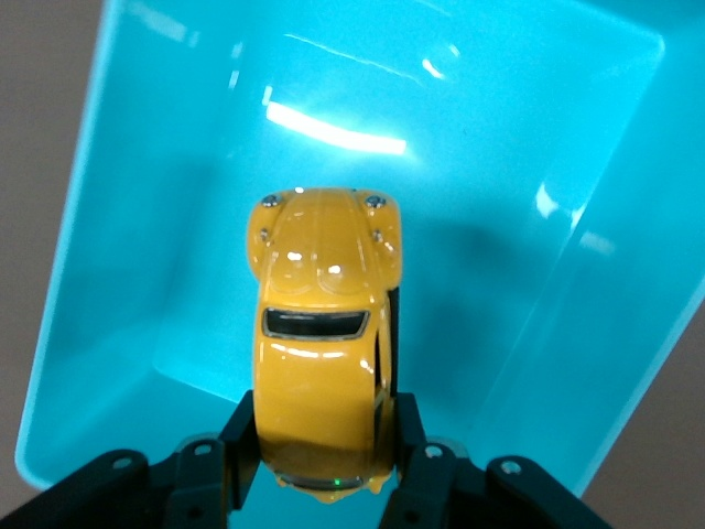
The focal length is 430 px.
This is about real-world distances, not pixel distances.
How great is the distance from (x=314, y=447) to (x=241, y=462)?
0.023m

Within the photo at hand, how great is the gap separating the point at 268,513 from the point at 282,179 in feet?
0.627

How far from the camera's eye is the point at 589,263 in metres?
0.230

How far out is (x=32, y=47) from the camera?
9.72 inches

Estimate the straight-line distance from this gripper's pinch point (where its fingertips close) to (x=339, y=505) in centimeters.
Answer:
12.3

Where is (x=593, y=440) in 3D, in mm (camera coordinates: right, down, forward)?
(107, 77, 191)

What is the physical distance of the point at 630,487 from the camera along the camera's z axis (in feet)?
0.948

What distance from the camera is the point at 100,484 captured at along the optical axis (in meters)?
0.099

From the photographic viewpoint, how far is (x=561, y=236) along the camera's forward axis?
253 mm

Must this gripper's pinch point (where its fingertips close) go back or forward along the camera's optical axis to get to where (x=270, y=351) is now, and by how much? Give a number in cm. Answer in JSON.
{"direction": "back", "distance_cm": 4.5}

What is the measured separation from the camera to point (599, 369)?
0.658 feet

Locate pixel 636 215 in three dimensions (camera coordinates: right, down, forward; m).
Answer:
(0.139, -0.027, 0.209)

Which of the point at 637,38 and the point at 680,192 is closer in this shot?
the point at 680,192

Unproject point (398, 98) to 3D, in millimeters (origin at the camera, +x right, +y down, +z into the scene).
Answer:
(24, -97, 242)

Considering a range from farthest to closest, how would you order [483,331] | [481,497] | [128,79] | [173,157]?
[483,331] → [173,157] → [128,79] → [481,497]

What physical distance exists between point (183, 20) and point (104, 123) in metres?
0.062

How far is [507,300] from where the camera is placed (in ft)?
0.869

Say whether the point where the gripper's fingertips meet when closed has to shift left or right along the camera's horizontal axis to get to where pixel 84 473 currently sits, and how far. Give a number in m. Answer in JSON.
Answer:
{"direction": "left", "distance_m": 0.056}

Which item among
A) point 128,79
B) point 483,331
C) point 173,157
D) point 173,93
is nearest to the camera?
point 128,79

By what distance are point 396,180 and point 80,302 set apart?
0.580 feet

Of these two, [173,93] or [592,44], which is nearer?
[173,93]

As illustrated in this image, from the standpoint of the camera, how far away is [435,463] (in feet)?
0.365

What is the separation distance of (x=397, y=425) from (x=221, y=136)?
0.196 metres

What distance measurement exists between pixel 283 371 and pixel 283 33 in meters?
0.201

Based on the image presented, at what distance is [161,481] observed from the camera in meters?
0.109

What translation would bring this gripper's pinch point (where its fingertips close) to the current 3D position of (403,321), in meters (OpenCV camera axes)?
(0.041, -0.029, 0.108)

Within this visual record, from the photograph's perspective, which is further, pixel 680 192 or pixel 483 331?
pixel 483 331
